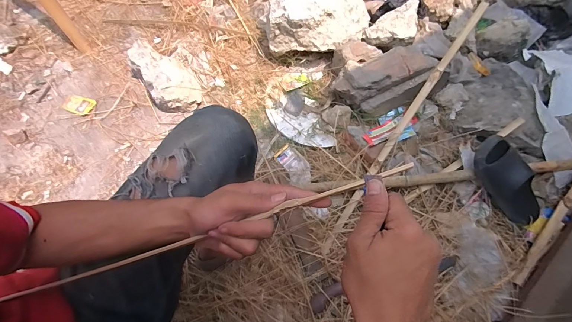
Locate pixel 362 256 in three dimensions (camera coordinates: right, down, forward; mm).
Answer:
(67, 83, 254)

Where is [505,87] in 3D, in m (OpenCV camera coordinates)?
(0.732, -0.244, 0.974)

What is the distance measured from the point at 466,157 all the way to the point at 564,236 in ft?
1.029

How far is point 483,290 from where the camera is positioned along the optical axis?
0.741 metres

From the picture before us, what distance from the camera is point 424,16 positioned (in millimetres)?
1127

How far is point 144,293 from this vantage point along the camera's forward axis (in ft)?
1.433

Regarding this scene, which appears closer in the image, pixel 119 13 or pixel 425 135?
pixel 425 135

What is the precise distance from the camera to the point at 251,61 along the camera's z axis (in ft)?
3.685

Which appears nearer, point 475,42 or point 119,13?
point 475,42

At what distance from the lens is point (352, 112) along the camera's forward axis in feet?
3.157

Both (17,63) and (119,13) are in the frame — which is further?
(119,13)

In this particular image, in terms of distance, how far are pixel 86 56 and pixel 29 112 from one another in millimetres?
274

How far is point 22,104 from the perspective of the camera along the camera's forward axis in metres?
1.000

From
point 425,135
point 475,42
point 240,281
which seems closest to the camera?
point 240,281

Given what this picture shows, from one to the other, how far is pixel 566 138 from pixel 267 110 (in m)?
0.948

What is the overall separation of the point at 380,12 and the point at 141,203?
1063 mm

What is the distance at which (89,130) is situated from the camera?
0.983 meters

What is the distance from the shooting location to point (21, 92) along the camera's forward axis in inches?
40.04

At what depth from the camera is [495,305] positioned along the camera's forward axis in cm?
72.0

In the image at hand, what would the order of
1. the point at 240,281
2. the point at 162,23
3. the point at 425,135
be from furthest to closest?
the point at 162,23
the point at 425,135
the point at 240,281

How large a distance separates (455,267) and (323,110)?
60.4cm

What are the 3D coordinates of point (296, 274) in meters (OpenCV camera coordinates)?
(0.028, 0.297, 0.761)

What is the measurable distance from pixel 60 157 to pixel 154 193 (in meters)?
0.778
